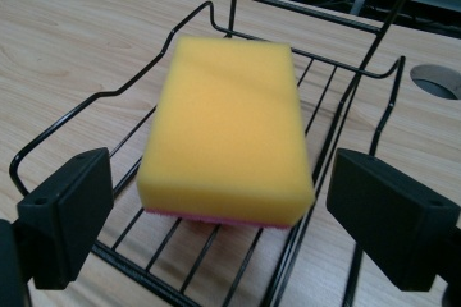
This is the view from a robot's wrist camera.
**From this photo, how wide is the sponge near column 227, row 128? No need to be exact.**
68 mm

